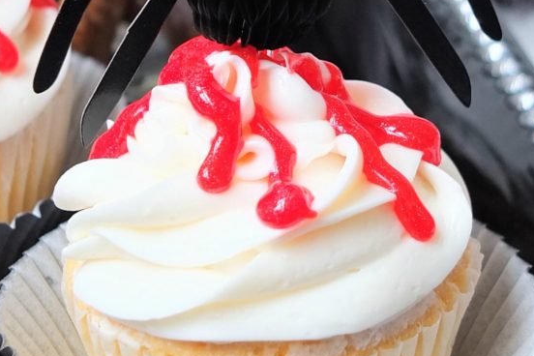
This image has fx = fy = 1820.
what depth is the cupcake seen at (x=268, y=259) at 29.2 cm.
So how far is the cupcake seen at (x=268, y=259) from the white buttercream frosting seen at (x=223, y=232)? 0.9 cm.
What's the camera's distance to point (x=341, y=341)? 29.8 cm.
